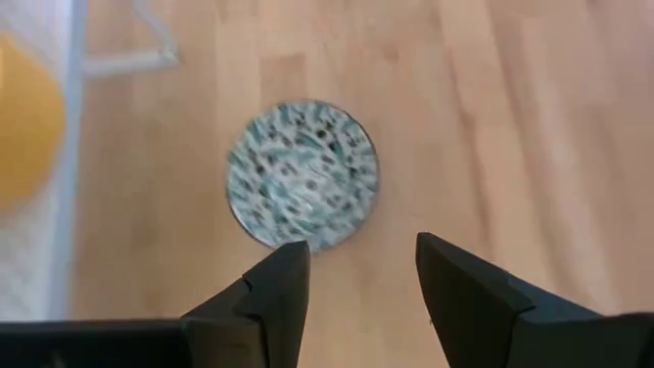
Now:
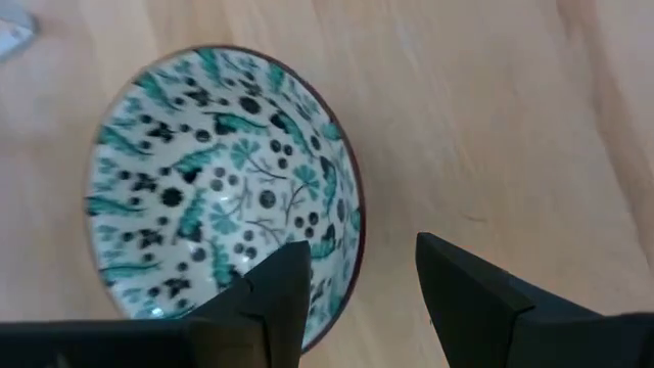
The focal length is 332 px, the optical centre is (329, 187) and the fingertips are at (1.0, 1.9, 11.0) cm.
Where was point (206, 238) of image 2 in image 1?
[271, 197]
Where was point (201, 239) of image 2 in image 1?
[268, 197]
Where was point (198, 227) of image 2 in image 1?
[268, 191]
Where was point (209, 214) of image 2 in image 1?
[275, 186]
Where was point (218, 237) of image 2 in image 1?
[277, 199]
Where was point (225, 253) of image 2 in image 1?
[280, 208]
